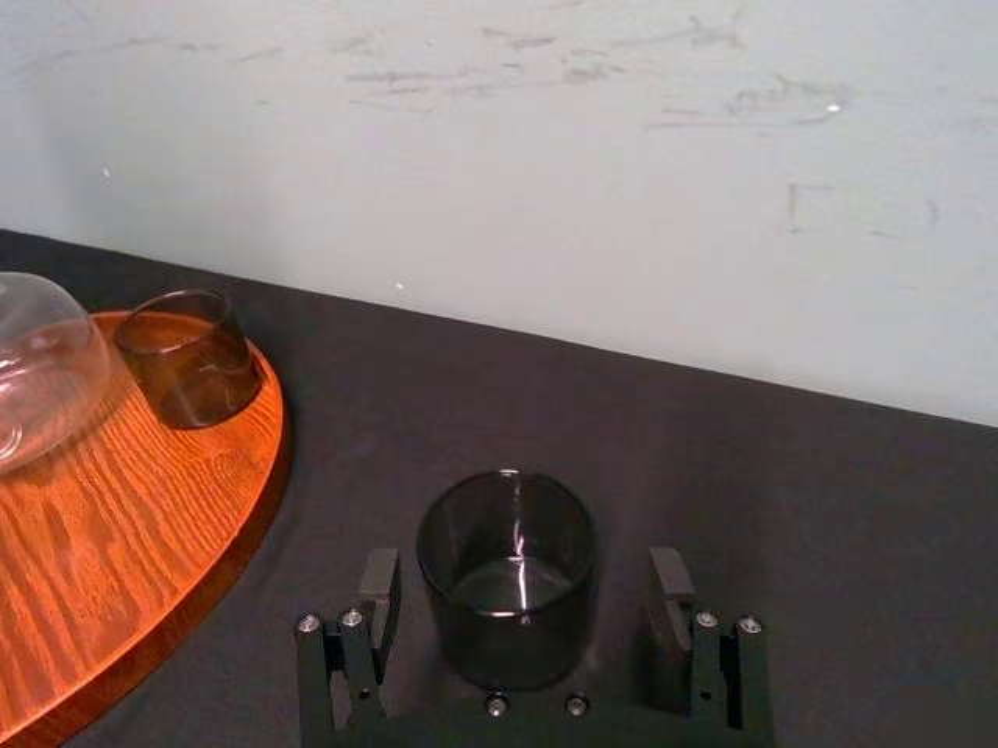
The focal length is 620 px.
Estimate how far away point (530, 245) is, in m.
0.399
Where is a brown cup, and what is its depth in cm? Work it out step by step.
Position in the image: (203, 381)
Endpoints: (157, 297), (225, 418)
Apparent span = sqrt((225 - 157)^2 + (418 - 297)^2) = 139 px
Physical span: about 8.6 cm
Distance = focal length * physical span / apparent span = 620 * 8.6 / 139 = 38.4 cm
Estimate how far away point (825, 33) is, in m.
0.273
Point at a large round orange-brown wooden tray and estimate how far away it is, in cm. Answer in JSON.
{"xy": [130, 529], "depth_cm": 30.9}
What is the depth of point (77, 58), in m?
0.472
